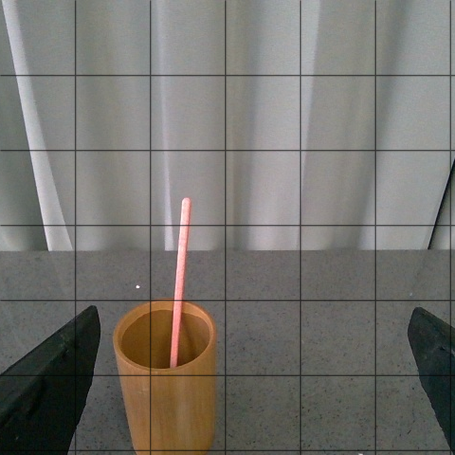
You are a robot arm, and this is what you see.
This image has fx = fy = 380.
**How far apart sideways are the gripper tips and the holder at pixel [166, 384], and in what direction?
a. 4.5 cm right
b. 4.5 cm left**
b. 4.5 cm left

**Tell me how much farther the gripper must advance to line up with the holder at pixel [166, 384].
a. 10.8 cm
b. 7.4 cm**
a. 10.8 cm

